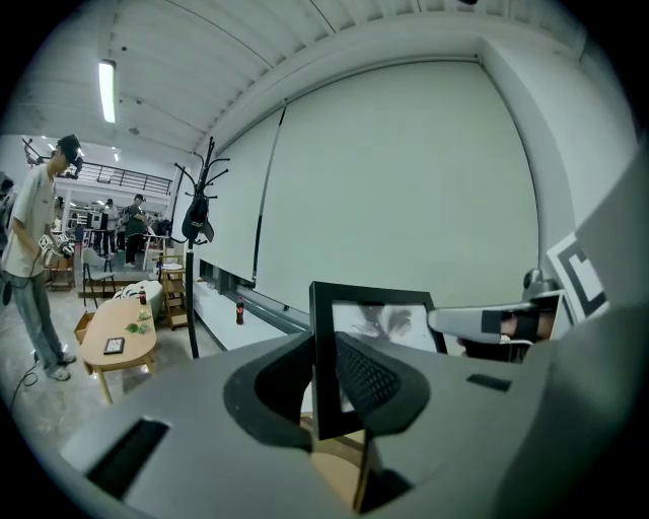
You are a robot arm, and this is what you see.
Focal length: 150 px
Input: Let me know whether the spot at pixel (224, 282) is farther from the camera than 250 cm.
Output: No.
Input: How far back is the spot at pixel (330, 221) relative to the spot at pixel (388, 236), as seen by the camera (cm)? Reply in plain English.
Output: Roughly 16.4 cm farther from the camera.
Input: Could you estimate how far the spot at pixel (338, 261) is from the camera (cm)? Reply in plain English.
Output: The camera is 81.1 cm from the spot at pixel (338, 261).
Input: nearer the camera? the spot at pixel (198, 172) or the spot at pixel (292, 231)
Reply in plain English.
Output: The spot at pixel (292, 231), I think.
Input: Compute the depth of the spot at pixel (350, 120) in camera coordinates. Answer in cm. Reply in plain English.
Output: It's roughly 78.9 cm from the lens.
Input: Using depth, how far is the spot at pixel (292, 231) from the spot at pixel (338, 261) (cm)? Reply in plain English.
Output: 38.6 cm
